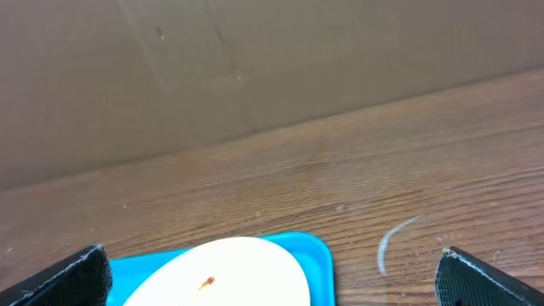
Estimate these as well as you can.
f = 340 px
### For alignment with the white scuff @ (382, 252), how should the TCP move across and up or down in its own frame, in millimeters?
right: 101 mm, then down: 154 mm

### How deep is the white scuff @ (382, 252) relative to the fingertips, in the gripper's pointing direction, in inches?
approximately 6.7 in

